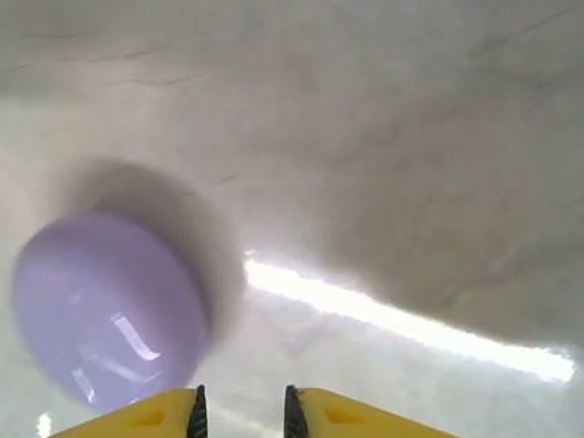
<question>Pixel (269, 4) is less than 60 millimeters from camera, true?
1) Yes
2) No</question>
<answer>2) No</answer>
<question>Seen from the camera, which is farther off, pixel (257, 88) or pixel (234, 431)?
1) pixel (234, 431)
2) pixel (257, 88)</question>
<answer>1) pixel (234, 431)</answer>
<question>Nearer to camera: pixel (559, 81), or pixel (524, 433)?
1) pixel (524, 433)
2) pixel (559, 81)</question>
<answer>2) pixel (559, 81)</answer>
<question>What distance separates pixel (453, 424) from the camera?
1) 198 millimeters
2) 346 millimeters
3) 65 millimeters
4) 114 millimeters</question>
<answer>4) 114 millimeters</answer>
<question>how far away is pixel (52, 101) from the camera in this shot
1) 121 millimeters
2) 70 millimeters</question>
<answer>1) 121 millimeters</answer>
